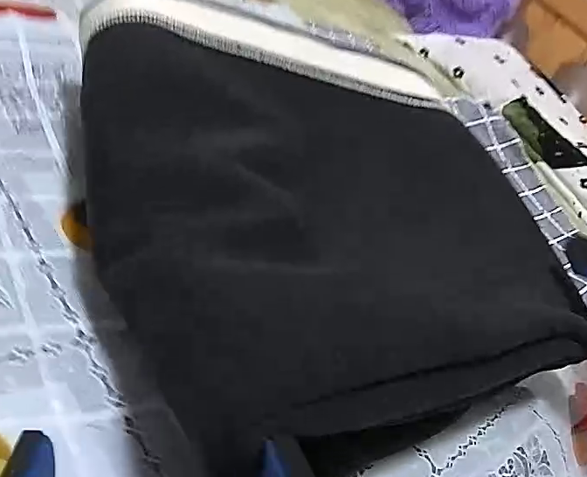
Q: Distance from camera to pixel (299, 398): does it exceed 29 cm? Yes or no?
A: No.
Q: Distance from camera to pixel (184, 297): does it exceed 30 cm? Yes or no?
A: No.
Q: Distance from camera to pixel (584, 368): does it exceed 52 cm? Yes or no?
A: No.
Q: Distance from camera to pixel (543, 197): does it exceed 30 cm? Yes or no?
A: Yes.
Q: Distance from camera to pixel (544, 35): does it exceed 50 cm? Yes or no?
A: Yes.
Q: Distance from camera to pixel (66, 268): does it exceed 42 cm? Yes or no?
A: No.
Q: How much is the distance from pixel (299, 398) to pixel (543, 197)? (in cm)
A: Approx. 62.5 cm.
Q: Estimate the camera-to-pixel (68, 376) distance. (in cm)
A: Approx. 17.2 cm.
